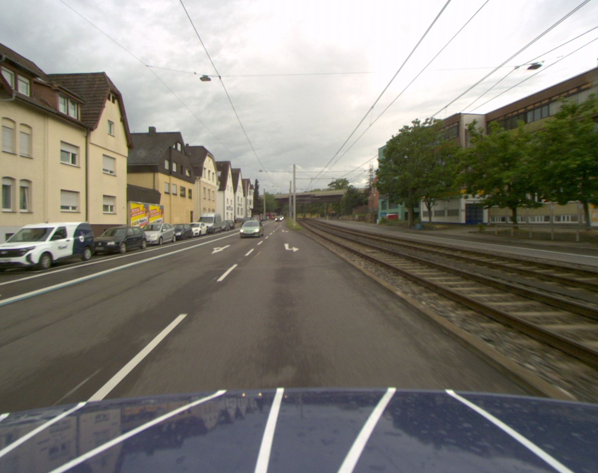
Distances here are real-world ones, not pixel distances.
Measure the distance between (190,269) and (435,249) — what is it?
1392cm

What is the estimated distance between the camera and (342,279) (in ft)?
32.7

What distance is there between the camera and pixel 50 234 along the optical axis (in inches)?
476

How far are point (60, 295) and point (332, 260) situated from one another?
984 centimetres

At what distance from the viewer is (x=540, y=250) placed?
20639mm

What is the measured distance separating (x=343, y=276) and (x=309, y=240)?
656 inches

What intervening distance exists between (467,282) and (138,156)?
3698 cm

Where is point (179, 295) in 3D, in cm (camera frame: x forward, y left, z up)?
(764, 281, -137)

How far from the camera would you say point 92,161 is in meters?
23.3

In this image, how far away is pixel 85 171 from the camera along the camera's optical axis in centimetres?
2283

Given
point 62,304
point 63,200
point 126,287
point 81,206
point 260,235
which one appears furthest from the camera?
point 260,235

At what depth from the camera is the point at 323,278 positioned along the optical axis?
10.2m

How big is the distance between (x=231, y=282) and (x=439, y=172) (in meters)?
42.2

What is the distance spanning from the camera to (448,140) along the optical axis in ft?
167

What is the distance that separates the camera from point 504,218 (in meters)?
46.9

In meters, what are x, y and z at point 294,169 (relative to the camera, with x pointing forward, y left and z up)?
(49.35, 0.79, 10.17)

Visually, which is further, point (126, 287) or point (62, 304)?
point (126, 287)

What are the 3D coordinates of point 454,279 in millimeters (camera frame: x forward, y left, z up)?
(9408, -4265, -1170)

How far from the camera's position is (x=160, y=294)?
25.5ft

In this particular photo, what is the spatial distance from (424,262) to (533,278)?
12.5 ft

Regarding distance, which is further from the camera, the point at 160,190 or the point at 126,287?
the point at 160,190

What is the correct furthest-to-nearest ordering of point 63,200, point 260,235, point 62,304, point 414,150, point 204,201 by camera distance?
1. point 204,201
2. point 414,150
3. point 260,235
4. point 63,200
5. point 62,304

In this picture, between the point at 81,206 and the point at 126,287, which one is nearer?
the point at 126,287
